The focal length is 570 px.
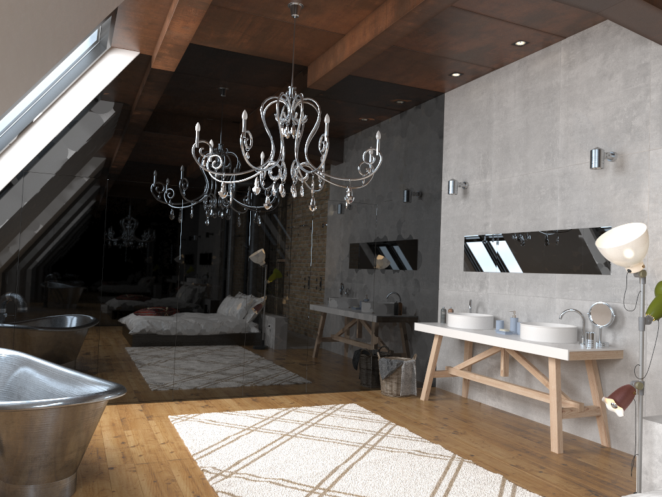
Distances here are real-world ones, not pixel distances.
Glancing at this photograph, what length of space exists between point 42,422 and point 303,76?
13.8ft

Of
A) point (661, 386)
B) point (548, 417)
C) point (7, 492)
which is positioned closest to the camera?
point (7, 492)

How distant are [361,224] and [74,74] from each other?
3073 millimetres

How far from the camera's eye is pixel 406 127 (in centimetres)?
640

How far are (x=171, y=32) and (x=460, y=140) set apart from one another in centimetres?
327

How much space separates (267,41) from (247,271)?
217 centimetres

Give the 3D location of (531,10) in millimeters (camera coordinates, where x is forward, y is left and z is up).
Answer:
(4508, -1578, 1868)

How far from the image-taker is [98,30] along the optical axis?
468 cm

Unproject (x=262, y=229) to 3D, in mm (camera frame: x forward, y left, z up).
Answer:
(5687, 677, 189)

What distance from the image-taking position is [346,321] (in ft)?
19.8

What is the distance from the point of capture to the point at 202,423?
4560mm

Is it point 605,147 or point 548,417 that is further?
point 548,417

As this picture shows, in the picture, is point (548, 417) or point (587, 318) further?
point (548, 417)

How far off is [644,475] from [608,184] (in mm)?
2245

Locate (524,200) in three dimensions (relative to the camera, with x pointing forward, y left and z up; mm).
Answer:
(5350, -1807, 443)

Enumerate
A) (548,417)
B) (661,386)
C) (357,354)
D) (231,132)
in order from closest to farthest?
1. (661,386)
2. (548,417)
3. (231,132)
4. (357,354)

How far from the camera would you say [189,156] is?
5408 millimetres

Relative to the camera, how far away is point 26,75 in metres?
3.00

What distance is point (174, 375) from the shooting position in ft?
17.4

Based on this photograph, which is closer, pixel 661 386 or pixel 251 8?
pixel 661 386

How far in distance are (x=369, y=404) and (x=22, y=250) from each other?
3382 millimetres

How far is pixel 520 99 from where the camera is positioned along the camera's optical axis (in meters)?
5.47

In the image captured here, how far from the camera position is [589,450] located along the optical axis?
14.0 feet
